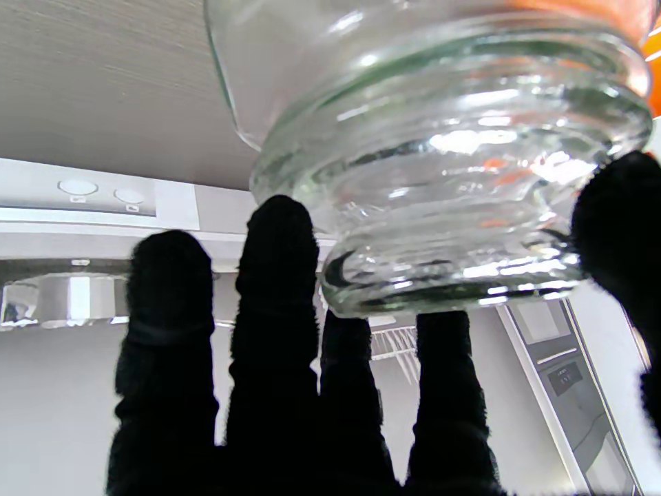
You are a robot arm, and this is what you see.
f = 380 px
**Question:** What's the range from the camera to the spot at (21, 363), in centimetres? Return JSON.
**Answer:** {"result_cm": 26.7}

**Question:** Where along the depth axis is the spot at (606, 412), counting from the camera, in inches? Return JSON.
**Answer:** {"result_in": 33.7}

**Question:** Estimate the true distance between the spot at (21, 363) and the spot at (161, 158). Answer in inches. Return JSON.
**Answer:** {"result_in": 7.8}

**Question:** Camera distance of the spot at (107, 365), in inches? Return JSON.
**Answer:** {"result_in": 11.6}

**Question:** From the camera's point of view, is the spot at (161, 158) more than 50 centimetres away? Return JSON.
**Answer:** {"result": false}

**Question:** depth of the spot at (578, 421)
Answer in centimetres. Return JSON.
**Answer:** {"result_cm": 74.6}

